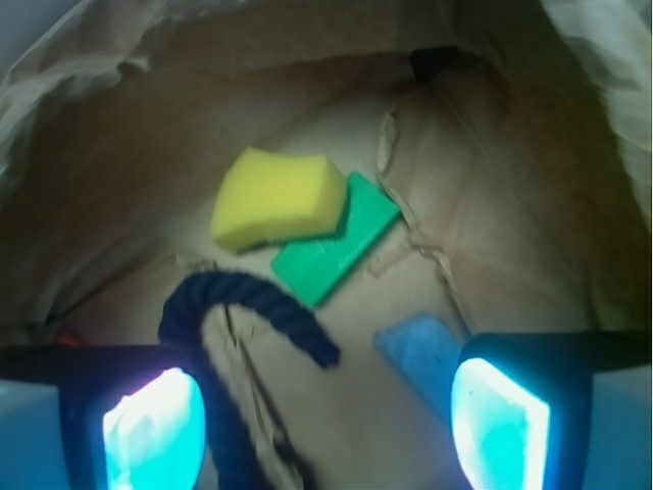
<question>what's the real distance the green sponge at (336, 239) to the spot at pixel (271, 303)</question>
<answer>roughly 4.2 centimetres</answer>
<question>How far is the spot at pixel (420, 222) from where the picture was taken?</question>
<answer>roughly 15.9 centimetres</answer>
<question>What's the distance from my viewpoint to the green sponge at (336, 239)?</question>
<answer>roughly 15.3 centimetres</answer>
